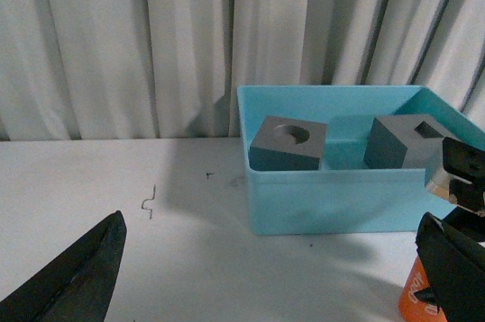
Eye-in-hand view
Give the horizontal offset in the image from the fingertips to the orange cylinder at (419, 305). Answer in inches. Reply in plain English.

Compared with the fingertips, the orange cylinder at (419, 305) sits off to the side by 6.4 inches right.

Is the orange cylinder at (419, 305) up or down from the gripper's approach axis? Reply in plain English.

For pointing at the orange cylinder at (419, 305), the required vertical shift in the gripper frame is down.

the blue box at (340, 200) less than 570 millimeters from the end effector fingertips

Yes.

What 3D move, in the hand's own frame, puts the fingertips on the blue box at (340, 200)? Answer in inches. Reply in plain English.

The hand-frame displacement from the fingertips to the blue box at (340, 200) is 4.5 inches right, 7.5 inches down and 9.4 inches forward.

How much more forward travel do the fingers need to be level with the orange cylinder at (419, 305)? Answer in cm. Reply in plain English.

Measured along the approach axis, the fingertips are short of the orange cylinder at (419, 305) by 12.8 centimeters.

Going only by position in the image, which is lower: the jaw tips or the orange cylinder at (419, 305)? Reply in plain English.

The orange cylinder at (419, 305) is lower in the image.

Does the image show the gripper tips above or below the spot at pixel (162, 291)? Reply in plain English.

The gripper tips appear above the spot at pixel (162, 291) in the image.

